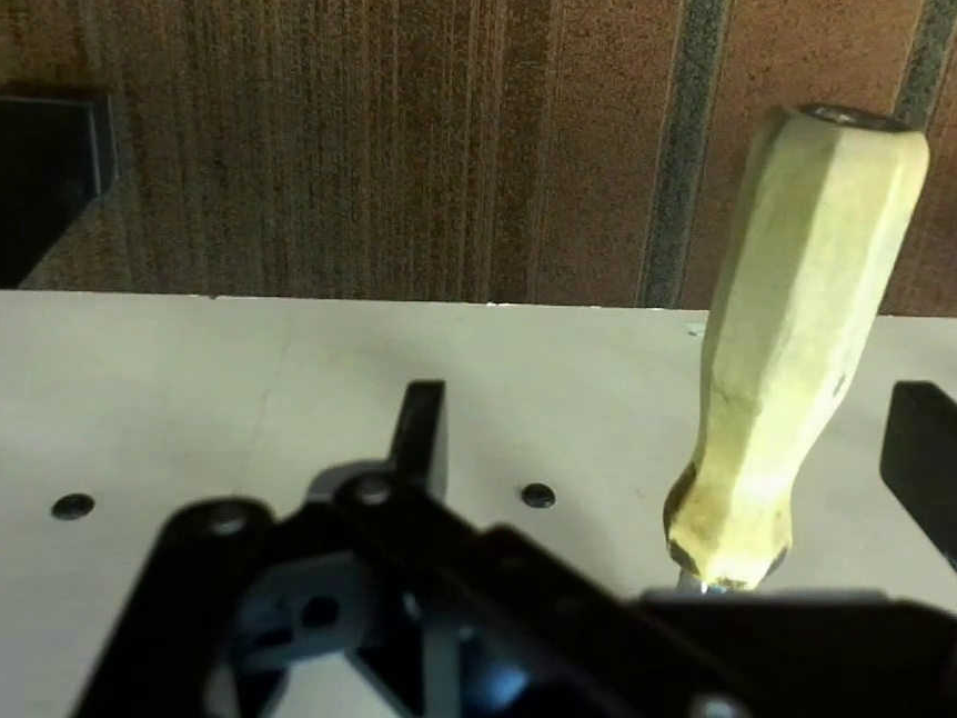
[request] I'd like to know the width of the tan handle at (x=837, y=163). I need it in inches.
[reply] 1.4 inches
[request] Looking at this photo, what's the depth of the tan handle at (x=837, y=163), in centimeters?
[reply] 16.3 centimeters
